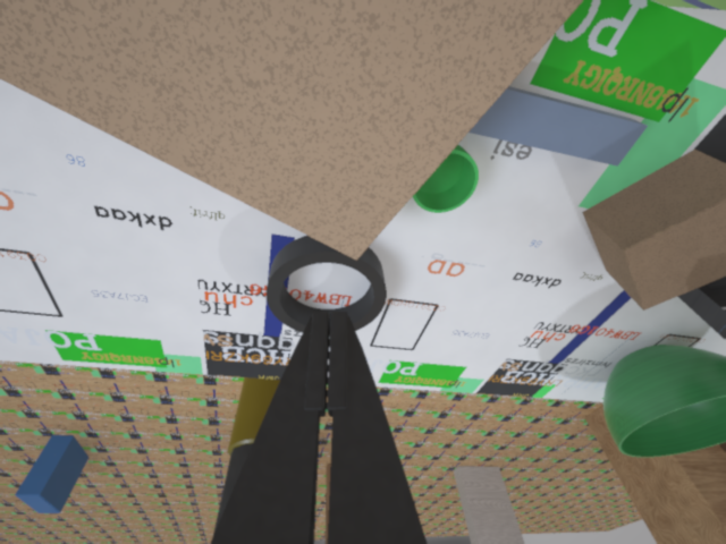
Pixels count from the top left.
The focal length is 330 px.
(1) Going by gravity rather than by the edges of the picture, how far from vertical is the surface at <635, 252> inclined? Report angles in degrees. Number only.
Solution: 89
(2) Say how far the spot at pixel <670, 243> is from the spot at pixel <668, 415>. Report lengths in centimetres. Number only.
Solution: 33.9
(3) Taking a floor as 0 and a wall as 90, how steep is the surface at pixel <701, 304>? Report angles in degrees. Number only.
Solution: 90
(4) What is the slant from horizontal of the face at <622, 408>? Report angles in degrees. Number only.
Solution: 80
